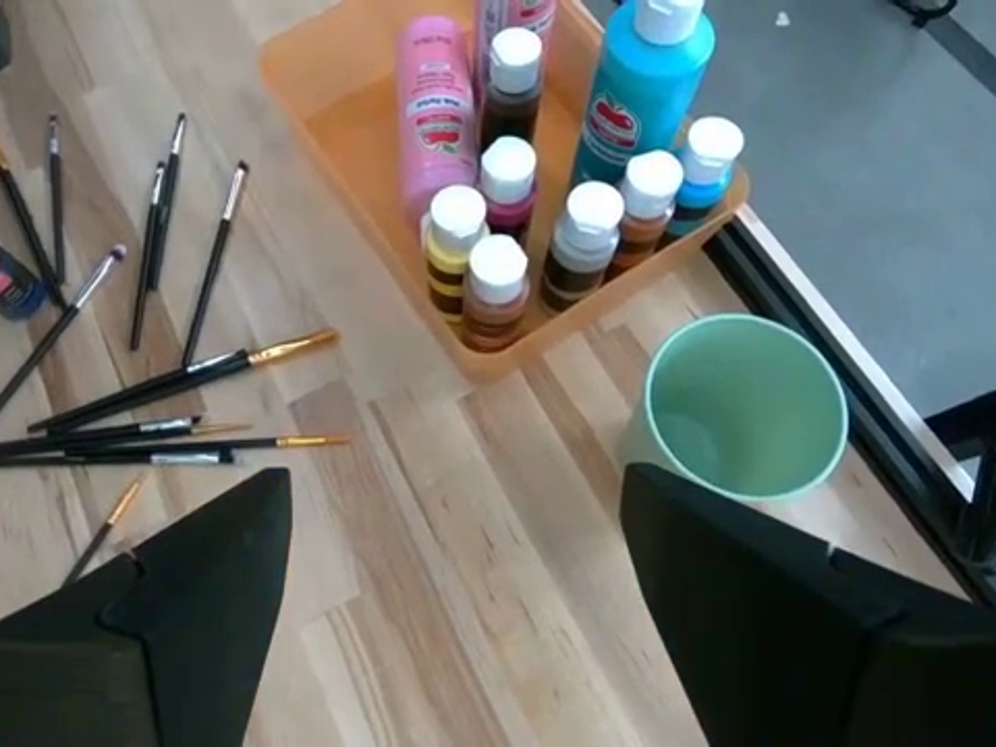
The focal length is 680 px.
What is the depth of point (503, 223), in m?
0.354
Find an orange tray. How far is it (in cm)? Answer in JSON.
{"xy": [330, 61], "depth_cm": 45.0}
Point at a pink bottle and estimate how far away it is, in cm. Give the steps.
Position in the image: (440, 152)
Endpoints: (401, 121), (474, 119)
Size in the image = √((474 - 401)² + (121 - 119)²) = 73 px
True size ≈ 4.5 cm
Depth = focal length · true size / size in the image = 680 · 4.5 / 73 = 41.9 cm
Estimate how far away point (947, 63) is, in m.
1.451
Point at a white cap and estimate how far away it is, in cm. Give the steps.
Position in the image: (509, 156)
Endpoints: (509, 135), (509, 204)
Size in the image = 204 - 135 = 69 px
True size ≈ 3.4 cm
Depth = focal length · true size / size in the image = 680 · 3.4 / 69 = 33.5 cm
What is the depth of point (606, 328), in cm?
40.8
